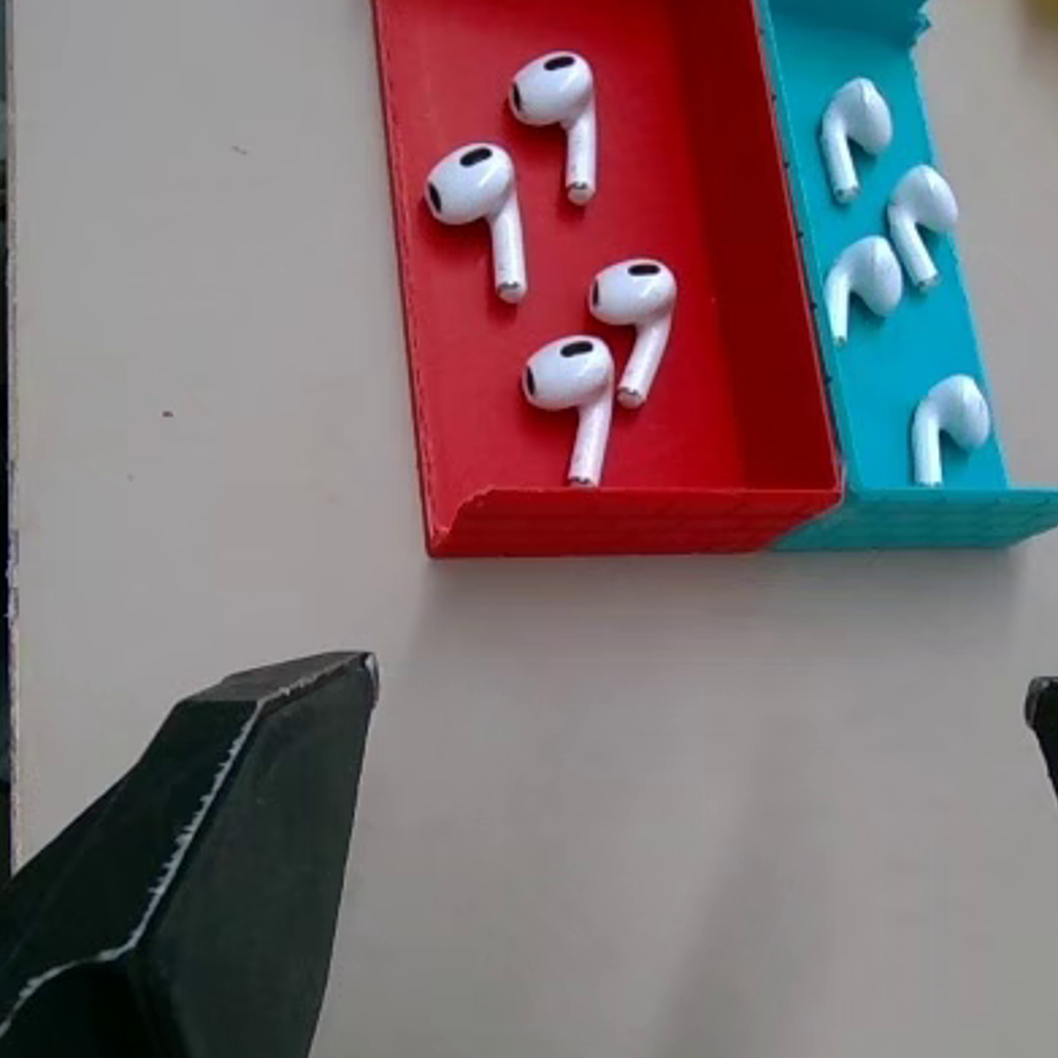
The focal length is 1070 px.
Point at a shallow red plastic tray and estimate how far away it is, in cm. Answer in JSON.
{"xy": [729, 458], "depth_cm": 22.9}
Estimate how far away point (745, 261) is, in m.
0.23
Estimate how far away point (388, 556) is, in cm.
19.9
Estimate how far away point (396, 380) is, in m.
0.21
